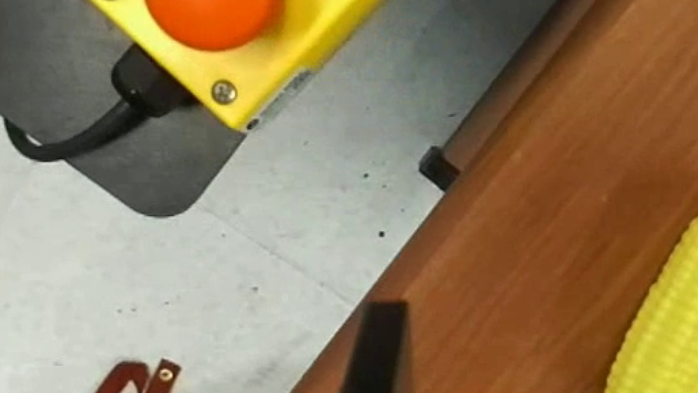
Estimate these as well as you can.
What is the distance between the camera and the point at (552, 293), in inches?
Approximately 14.1in.
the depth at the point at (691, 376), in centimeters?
Approximately 33.5cm.
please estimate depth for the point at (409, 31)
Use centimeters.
Approximately 107.9cm.
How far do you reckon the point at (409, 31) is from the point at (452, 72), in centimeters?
Approximately 6.4cm.
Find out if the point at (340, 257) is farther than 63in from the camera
Nope.
